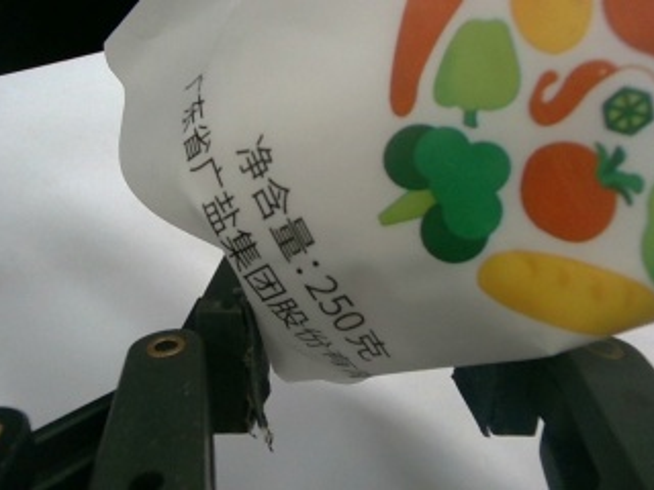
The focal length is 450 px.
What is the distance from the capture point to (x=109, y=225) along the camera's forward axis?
20.8 cm

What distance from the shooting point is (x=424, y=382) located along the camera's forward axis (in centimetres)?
16.1

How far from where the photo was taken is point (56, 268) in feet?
0.607

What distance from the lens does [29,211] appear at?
0.691 feet

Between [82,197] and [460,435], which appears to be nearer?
[460,435]

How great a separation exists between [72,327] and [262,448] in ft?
0.283

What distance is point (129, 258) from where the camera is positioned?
19.4 cm

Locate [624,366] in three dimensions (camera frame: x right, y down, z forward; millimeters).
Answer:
(44, 18, 66)

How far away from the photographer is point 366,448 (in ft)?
0.465

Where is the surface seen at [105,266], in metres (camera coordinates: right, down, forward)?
(-0.095, 0.009, 0.188)

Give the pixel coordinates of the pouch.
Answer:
(456, 184)

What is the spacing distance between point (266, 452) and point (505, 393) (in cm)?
8.8

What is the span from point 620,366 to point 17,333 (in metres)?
0.184

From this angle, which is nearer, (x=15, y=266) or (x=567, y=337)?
(x=567, y=337)

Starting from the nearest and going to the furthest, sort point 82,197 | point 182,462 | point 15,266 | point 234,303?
point 182,462
point 234,303
point 15,266
point 82,197

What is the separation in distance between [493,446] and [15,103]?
340 millimetres

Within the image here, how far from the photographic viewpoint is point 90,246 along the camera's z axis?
19.7cm

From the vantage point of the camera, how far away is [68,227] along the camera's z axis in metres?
0.205
